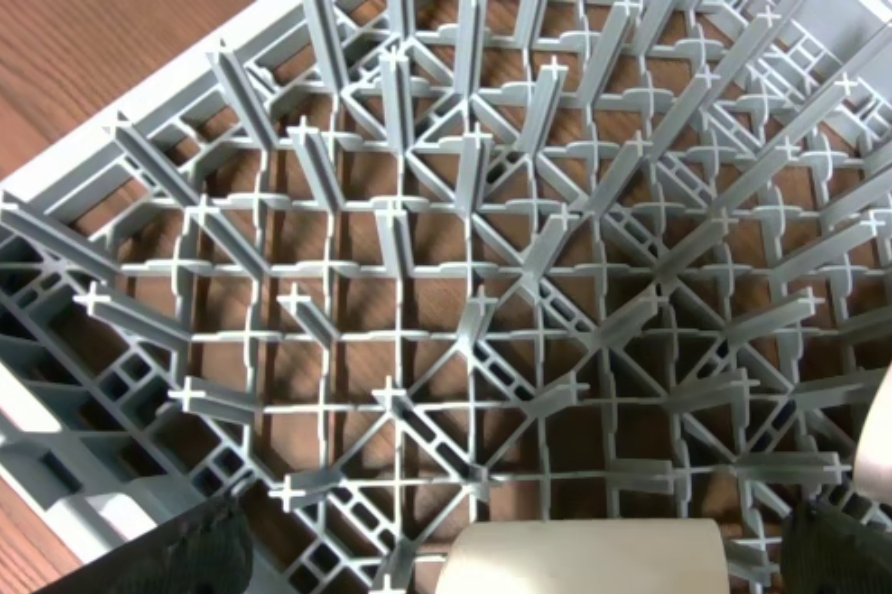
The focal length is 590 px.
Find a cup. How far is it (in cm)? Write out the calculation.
Location: (582, 582)
Endpoints: (437, 584), (726, 584)
Span in pixels = 726 - 437 = 289 px
Real span ≈ 8.5 cm
Depth = focal length × real span / span in pixels = 590 × 8.5 / 289 = 17.4 cm
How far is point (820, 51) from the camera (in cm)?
39.3
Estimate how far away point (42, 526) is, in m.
0.29
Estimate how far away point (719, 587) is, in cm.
16.5
